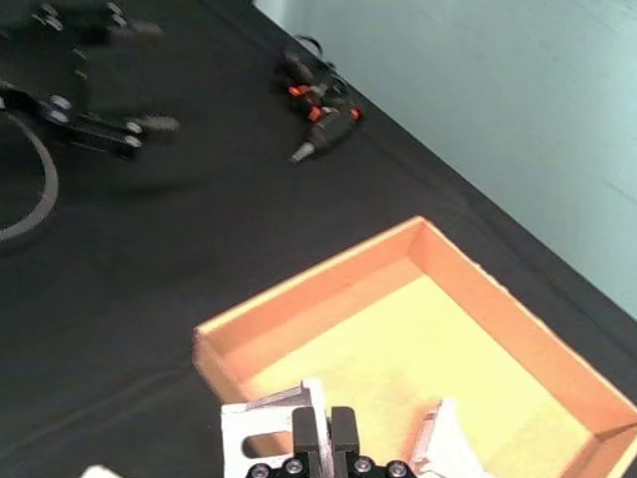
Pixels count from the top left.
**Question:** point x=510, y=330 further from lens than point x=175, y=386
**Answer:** Yes

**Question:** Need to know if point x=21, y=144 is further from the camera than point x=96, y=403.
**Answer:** Yes

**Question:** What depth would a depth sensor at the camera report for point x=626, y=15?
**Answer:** 23.6 inches

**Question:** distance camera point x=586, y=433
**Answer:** 13.4 inches

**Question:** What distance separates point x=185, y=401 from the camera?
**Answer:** 11.2 inches

